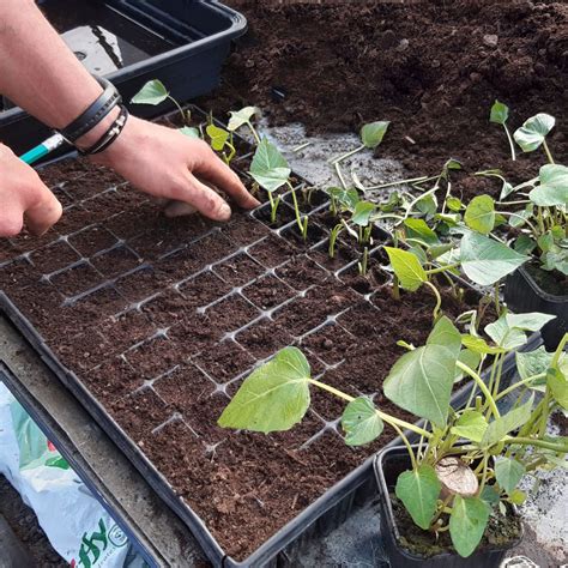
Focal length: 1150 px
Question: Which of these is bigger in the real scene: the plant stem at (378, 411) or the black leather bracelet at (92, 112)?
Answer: plant stem

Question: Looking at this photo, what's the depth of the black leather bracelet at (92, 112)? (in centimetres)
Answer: 102.0

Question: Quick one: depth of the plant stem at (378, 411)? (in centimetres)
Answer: 78.9

